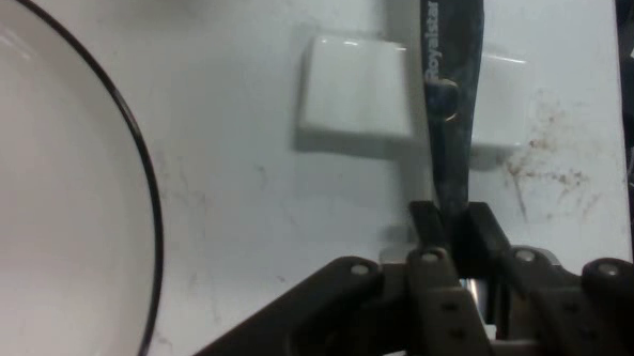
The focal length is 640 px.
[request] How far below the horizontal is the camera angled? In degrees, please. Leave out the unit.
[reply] 89
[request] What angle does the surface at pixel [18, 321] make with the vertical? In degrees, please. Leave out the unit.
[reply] 89
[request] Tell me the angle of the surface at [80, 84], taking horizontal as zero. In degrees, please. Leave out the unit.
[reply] 46
